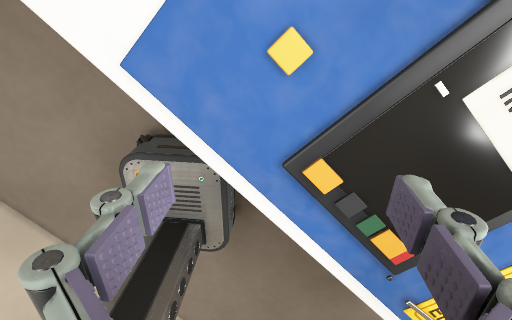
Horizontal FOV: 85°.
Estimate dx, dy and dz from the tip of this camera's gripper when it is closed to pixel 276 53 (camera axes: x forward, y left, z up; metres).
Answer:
(0.192, -0.013, 0.139)

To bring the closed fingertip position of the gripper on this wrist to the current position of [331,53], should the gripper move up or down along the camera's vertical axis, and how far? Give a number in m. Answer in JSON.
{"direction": "up", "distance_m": 0.139}

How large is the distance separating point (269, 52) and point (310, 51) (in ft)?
0.157

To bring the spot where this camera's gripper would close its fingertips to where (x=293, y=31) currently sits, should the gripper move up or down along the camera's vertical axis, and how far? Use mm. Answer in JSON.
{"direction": "up", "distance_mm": 159}

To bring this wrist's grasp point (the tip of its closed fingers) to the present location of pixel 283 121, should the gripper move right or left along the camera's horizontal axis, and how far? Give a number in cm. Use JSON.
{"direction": "right", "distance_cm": 2.6}

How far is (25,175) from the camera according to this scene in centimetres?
143.4

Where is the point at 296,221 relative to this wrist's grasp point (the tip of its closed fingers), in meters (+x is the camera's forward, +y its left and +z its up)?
(0.316, -0.054, -0.086)

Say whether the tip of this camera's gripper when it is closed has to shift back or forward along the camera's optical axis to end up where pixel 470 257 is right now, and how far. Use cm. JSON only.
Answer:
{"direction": "back", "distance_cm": 5.2}

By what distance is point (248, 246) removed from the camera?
1.517 metres

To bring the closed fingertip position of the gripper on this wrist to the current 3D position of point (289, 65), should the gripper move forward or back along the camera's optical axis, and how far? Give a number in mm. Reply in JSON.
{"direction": "forward", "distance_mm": 197}

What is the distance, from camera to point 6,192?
150.2cm

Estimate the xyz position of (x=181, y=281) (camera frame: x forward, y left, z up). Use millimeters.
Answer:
(919, 244, -398)

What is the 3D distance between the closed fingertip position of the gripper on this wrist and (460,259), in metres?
0.076

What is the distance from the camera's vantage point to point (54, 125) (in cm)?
127.7

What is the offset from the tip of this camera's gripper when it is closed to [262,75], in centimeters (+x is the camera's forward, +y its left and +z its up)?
(21.2, 0.3, 11.9)

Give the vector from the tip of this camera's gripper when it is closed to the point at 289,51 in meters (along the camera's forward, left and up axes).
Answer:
(0.190, -0.028, 0.140)

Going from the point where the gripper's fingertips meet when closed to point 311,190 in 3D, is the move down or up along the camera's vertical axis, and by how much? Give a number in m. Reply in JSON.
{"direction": "down", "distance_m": 0.031}

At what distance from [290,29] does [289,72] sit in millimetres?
47

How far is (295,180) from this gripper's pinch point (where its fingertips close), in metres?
0.284
